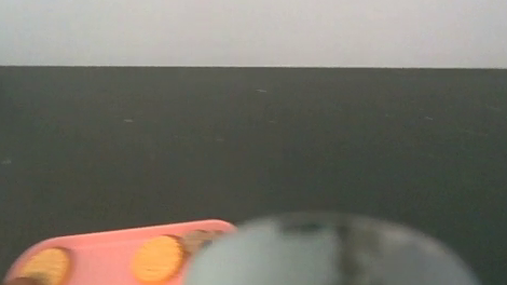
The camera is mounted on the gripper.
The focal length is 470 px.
1. Does the orange cookie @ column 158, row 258 measure less than 0.03 m in width? (Y/N)
N
2. The camera is staying still. Which way should the orange cookie move so it's centred from side to side in the photo?
right
